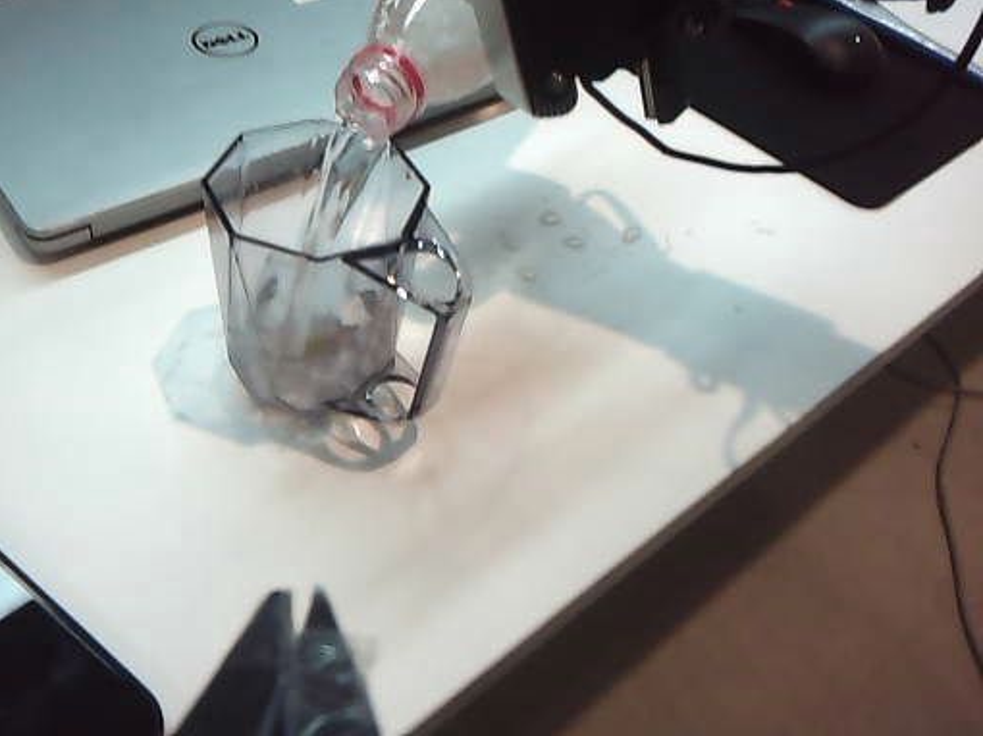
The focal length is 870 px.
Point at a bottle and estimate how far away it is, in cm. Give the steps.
Location: (419, 62)
Endpoints: (381, 1), (484, 54)
Size in the image = √((484 − 381)² + (54 − 1)²) = 116 px
Actual size ≈ 4.4 cm
Depth = focal length × actual size ÷ size in the image = 870 × 4.4 ÷ 116 = 33.0 cm
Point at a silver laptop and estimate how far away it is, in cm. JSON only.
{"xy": [93, 95], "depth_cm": 48.2}
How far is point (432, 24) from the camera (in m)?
0.324
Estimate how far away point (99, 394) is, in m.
0.365
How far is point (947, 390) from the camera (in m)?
1.483
